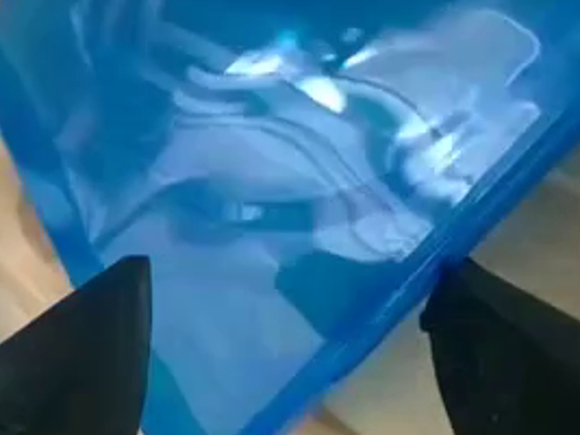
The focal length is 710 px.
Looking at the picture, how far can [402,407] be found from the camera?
145 millimetres

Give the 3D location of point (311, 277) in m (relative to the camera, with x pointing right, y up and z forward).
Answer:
(0.004, -0.012, 0.153)

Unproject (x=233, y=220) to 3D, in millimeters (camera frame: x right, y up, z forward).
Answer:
(-14, -1, 164)

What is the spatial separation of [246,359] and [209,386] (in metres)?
0.01

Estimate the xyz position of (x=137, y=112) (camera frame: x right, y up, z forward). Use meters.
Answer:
(-0.041, 0.028, 0.181)

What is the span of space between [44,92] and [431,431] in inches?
5.62

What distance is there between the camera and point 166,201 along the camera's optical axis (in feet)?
0.58

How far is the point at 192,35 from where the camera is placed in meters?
0.17

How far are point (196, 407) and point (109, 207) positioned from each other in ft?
0.19

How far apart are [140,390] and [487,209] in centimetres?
7.1

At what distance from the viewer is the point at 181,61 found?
0.561 ft

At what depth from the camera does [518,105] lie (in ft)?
0.41

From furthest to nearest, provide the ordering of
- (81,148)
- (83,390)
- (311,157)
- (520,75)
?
(81,148), (311,157), (520,75), (83,390)

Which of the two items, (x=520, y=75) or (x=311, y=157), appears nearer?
(x=520, y=75)

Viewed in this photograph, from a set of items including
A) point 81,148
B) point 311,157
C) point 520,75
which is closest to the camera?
point 520,75

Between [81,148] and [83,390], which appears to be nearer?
[83,390]

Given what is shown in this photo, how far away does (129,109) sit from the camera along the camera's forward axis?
183 millimetres

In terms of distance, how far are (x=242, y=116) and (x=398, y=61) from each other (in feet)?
0.13

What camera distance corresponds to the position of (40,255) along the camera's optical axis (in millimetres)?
219

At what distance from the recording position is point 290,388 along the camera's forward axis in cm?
15.5

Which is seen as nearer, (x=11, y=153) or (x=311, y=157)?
(x=311, y=157)

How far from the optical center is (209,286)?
0.554 feet
